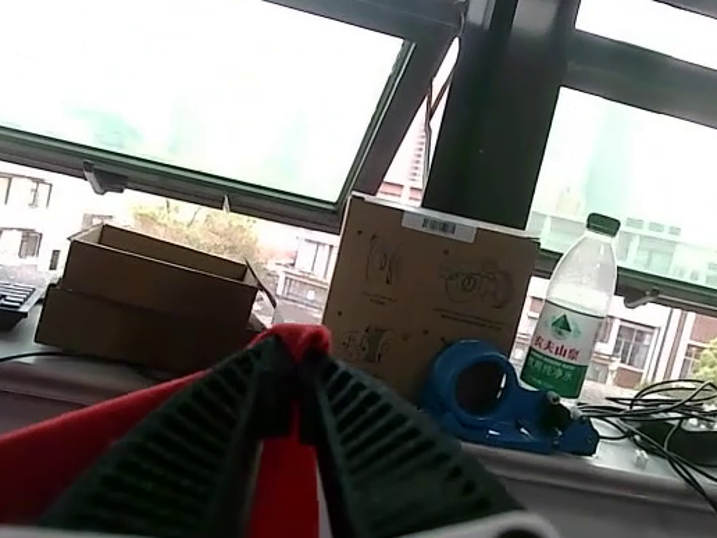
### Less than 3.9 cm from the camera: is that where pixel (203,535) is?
no

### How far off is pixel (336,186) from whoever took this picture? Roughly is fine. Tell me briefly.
That's 116 cm.

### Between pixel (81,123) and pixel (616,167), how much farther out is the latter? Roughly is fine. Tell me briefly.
Something like 16 cm.

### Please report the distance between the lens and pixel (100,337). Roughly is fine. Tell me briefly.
Looks like 50 cm.

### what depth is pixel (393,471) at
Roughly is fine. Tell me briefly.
I'd say 9 cm.

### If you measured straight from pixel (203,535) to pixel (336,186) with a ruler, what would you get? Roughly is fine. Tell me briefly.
Roughly 110 cm.

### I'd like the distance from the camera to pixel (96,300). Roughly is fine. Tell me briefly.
Looks like 49 cm.

